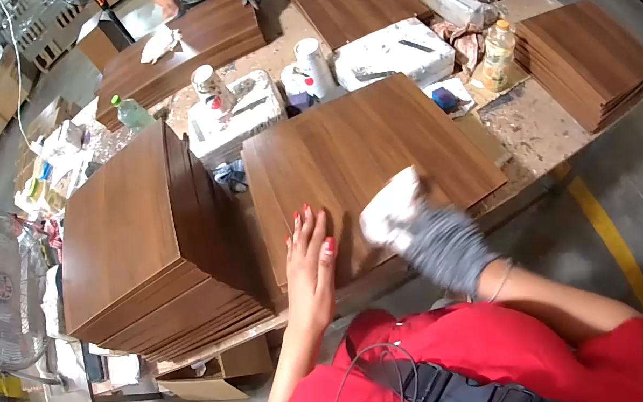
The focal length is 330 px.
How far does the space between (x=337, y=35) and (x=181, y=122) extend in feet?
1.970

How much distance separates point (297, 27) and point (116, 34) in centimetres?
170.9

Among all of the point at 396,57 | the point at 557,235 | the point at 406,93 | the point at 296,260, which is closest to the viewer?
the point at 296,260

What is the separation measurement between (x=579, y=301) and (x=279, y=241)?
44.3 centimetres

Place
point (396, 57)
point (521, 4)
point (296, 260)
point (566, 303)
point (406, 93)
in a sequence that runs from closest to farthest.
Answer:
1. point (566, 303)
2. point (296, 260)
3. point (406, 93)
4. point (396, 57)
5. point (521, 4)

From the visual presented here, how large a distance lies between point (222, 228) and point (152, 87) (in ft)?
2.356

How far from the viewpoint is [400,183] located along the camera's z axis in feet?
1.523

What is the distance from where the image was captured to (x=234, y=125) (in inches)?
32.44

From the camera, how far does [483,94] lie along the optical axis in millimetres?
765

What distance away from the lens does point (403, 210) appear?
44.9 centimetres

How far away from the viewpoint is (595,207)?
1.384 metres

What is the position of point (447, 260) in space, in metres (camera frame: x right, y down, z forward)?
(0.154, 0.076, 0.387)

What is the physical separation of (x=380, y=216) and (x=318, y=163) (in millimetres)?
171

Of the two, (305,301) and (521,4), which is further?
(521,4)

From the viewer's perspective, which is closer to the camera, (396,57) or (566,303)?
(566,303)

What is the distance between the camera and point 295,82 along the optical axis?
915 mm

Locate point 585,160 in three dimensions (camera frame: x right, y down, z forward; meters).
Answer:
(1.459, -0.204, 1.405)

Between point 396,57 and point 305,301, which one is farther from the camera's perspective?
point 396,57

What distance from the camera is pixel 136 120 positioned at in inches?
39.62

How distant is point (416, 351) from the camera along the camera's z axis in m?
0.271

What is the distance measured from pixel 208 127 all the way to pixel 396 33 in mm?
570

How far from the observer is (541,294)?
324 millimetres

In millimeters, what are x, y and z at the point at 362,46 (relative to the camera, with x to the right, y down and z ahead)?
(100, -415, 823)
